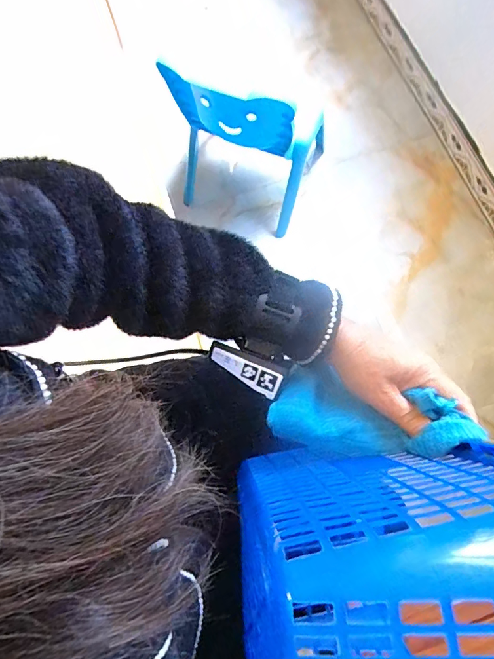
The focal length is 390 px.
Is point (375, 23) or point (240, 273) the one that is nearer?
point (240, 273)

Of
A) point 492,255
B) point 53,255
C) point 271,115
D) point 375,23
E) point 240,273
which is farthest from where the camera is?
point 375,23

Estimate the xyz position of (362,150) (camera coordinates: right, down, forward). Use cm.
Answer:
(37.0, -57.3, 126.3)

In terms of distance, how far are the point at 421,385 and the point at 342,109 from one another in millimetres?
1232

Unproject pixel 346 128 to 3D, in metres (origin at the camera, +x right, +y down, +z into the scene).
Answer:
(0.321, -0.647, 1.267)

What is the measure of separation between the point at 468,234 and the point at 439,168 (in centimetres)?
23.3

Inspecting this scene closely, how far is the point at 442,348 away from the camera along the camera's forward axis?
1082 mm

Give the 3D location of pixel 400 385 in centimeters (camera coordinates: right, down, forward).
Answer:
(12.1, 4.4, 31.0)

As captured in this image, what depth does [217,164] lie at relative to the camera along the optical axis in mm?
1309

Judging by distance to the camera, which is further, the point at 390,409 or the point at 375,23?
the point at 375,23

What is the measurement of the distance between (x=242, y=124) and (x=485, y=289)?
84.4 cm

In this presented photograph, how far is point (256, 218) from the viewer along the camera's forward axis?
124.4 centimetres

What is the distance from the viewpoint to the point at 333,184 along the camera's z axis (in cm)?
125.1

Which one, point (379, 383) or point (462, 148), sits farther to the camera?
point (462, 148)

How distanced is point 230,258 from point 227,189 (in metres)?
1.070

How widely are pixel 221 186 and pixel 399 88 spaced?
2.287 ft

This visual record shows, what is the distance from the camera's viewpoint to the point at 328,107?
4.125 feet

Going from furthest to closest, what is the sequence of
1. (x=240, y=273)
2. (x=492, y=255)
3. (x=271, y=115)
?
(x=492, y=255), (x=271, y=115), (x=240, y=273)

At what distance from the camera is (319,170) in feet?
4.163

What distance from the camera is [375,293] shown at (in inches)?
44.72

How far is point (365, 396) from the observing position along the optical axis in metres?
0.313

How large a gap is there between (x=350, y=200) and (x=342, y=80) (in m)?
0.468

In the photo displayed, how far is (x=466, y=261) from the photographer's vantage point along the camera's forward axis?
1.164 meters
